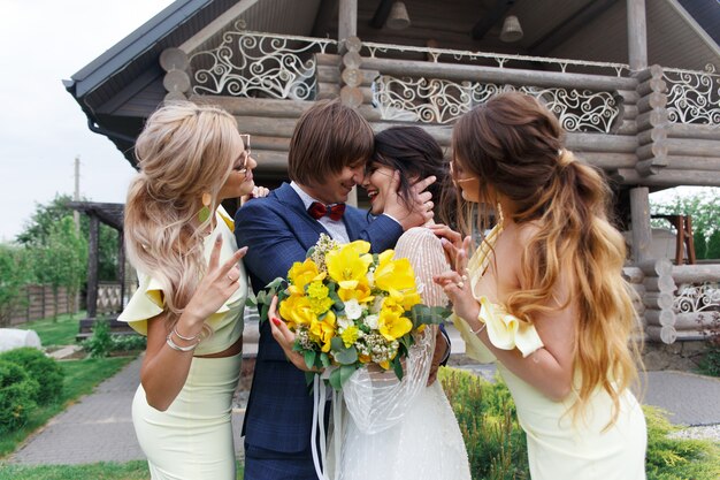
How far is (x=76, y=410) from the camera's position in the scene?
7070 millimetres

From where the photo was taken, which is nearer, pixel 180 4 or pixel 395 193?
pixel 395 193

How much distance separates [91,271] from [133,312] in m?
13.4

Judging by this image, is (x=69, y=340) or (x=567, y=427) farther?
(x=69, y=340)

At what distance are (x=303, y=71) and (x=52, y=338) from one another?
12641 millimetres

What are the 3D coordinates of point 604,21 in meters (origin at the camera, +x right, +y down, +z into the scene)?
(4.52, -4.04, 9.82)

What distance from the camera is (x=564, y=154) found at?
1.64 metres

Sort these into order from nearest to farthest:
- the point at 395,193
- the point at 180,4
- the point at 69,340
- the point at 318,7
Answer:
the point at 395,193 → the point at 180,4 → the point at 318,7 → the point at 69,340

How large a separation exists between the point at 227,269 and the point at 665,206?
152ft

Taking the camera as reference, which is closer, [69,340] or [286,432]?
[286,432]

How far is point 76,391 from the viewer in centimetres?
786

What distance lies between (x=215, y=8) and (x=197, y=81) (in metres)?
0.94

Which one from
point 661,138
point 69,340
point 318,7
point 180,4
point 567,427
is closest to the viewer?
point 567,427

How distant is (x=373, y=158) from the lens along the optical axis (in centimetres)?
194

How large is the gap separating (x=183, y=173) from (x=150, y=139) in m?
0.16

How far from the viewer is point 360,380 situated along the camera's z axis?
4.89 feet

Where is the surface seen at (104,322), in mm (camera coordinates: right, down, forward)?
(-5718, 1850, 11875)

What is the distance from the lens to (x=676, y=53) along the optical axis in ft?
30.8

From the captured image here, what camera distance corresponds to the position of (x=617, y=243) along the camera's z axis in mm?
1553

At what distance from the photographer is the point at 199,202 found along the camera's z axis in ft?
5.97

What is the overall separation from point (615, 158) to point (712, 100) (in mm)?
3319

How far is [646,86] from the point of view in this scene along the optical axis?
7.86 m

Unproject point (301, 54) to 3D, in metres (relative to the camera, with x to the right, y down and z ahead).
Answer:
(-1.14, -3.65, 10.47)
